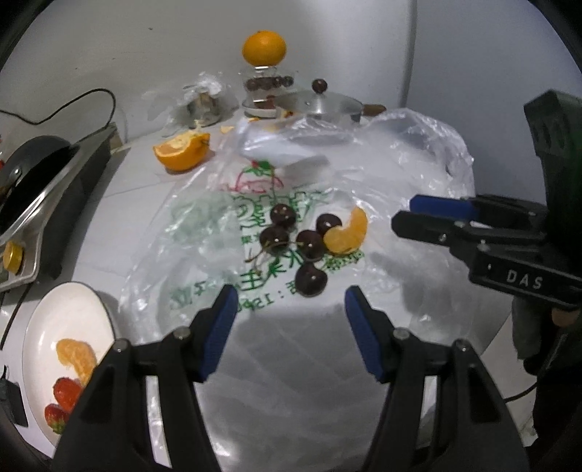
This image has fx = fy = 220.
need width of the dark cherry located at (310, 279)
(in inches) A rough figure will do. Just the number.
1

